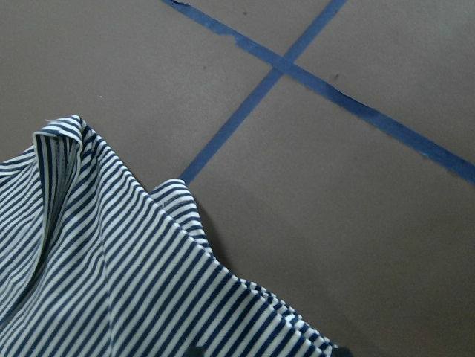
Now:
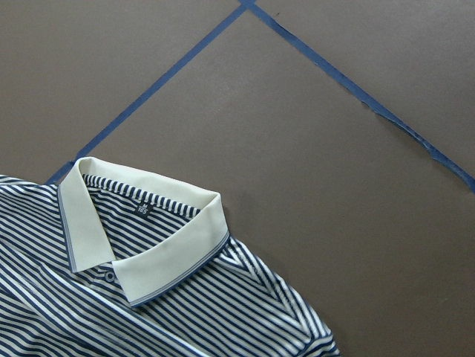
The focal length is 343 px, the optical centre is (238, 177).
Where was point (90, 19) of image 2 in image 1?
[52, 115]
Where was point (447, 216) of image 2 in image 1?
out of view
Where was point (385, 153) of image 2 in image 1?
out of view
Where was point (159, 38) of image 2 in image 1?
[152, 134]
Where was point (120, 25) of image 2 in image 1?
[94, 120]
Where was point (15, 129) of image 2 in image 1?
out of view
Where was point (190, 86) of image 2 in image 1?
[209, 211]
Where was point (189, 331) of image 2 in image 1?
out of view
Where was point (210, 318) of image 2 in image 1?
out of view
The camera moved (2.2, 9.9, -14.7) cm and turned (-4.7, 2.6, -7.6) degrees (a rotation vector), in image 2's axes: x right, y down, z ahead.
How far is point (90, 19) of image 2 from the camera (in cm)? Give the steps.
Same point in image 1: (52, 115)
Lens distortion: small
Without the rotation = (52, 115) rotated by (4.7, -2.6, 7.6) degrees = (39, 57)
Disparity in x = 39 - 90 = -51 px
Pixels from centre = 39 - 238 = -199 px
Depth = (focal length * move right - pixels from centre * move ahead) / disparity = (343 * 2.2 - (-199) * (-14.7)) / (-51) = (754.6 - 2925.3) / (-51) = -2170.7 / (-51) = 42.6 cm
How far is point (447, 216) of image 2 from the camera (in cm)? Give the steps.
Same point in image 1: out of view, so can't triangulate
Depth by eye ~ 29.0 cm
